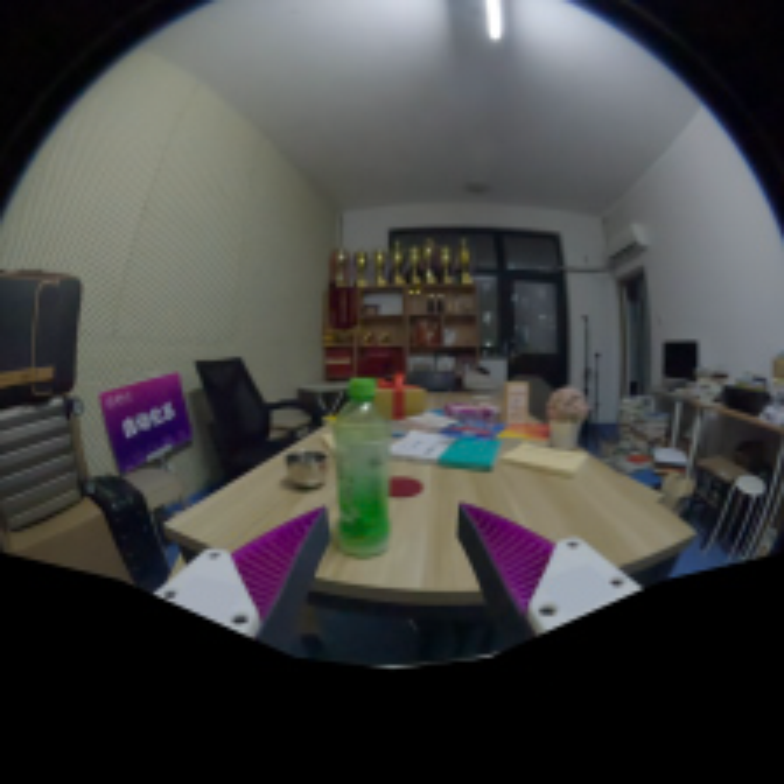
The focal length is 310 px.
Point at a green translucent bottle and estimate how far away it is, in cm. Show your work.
Pixel: (362, 477)
Endpoints: (336, 470), (385, 467)
Apparent size = √((385 − 336)² + (470 − 467)²) = 49 px
Physical size ≈ 5.5 cm
Depth = focal length × physical size / apparent size = 310 × 5.5 / 49 = 34.8 cm
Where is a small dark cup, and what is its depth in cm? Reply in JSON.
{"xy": [309, 467], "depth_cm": 51.8}
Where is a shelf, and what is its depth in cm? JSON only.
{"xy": [414, 316], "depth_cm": 353.5}
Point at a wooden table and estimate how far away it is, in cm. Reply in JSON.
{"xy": [439, 554], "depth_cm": 34.2}
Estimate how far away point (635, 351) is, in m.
3.034
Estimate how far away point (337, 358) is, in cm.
362.9
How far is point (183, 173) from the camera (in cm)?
111.1
